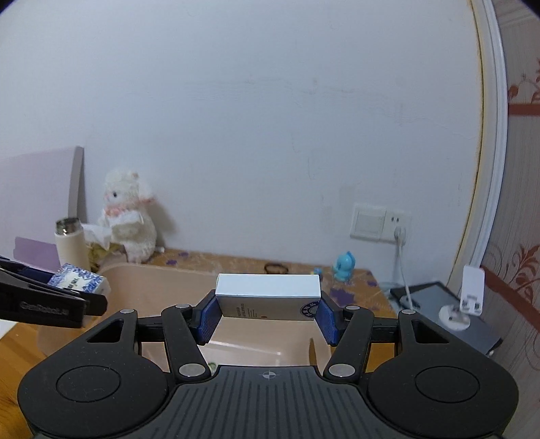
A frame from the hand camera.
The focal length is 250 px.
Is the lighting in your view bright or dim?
Bright
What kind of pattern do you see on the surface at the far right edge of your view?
It has reddish-brown, curling scroll-like designs on a pale background.
What distance is there between the basin seen at (151, 281) and pixel (318, 235) (cm)? Leave out the unit.
43.0
Please compute the straight-line distance between pixel (117, 308) and pixel (69, 239). Report lengths in cm. Leave out the unit.
16.6
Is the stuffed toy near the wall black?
No, the stuffed toy is mostly white.
Please compute the straight-line distance between pixel (341, 82) and the spot seen at (431, 300). Report lengths in cm. Leave out the unit.
60.3
Compute the depth of the basin seen at (151, 281) in camera coordinates. Report lengths in cm. Leave out the unit.
32.6
